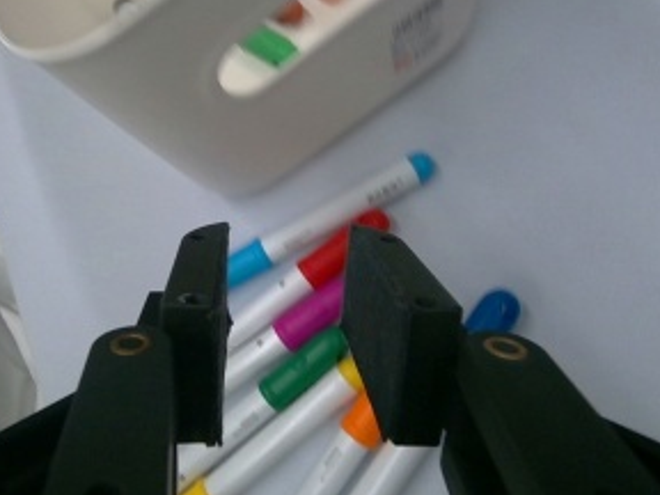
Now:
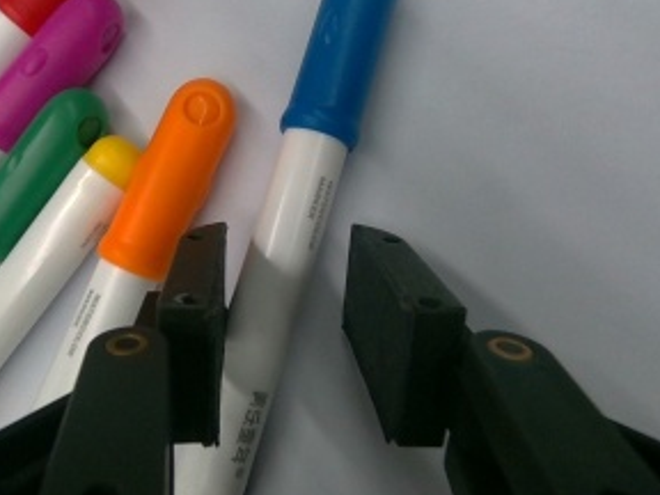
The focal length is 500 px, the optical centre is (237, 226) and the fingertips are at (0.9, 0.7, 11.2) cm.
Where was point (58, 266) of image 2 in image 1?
[312, 424]
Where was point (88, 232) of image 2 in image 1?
[333, 410]
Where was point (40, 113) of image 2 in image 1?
[316, 336]
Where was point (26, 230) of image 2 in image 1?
[297, 398]
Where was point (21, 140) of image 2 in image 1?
[304, 348]
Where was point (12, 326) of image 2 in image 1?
[281, 451]
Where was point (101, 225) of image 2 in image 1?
[342, 408]
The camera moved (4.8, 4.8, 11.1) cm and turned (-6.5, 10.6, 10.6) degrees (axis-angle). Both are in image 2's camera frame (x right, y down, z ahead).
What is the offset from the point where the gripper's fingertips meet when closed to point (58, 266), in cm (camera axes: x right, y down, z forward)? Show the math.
Same point in image 1: (312, 424)
Lens distortion: small
With the camera's turn undone = (312, 424) rotated by (6.5, -10.6, -10.6) degrees = (247, 351)
Disparity in x = 247 - 58 = 189 px
Pixels from centre = 247 - 237 = 10 px
Depth = (focal length * move right - pixels from centre * move ahead) / disparity = (500 * 4.8 - 10 * 11.1) / 189 = (2400 - 111) / 189 = 2289 / 189 = 12.1 cm
Right of the camera = (x - centre x) * depth / focal length = (58 - 237) * 12.1 / 500 = -4.3 cm
Down from the camera = (y - centre y) * depth / focal length = (266 - 226) * 12.1 / 500 = 1.0 cm
Offset = (right, down, depth) - fingertips = (-4.3, 1.0, 12.1) - (0.9, 0.7, 11.2) = (-5.2, 0.3, 0.9) cm
Between the fingers? no
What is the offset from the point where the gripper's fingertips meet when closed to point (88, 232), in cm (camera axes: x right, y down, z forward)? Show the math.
Same point in image 1: (333, 410)
Lens distortion: small
With the camera's turn undone = (333, 410) rotated by (6.5, -10.6, -10.6) degrees = (263, 334)
Disparity in x = 263 - 88 = 175 px
Pixels from centre = 263 - 237 = 26 px
Depth = (focal length * move right - pixels from centre * move ahead) / disparity = (500 * 4.8 - 26 * 11.1) / 175 = (2400 - 288.6) / 175 = 2111.4 / 175 = 12.1 cm
Right of the camera = (x - centre x) * depth / focal length = (88 - 237) * 12.1 / 500 = -3.6 cm
Down from the camera = (y - centre y) * depth / focal length = (232 - 226) * 12.1 / 500 = 0.1 cm
Offset = (right, down, depth) - fingertips = (-3.6, 0.1, 12.1) - (0.9, 0.7, 11.2) = (-4.5, -0.6, 0.9) cm
Between the fingers? maybe
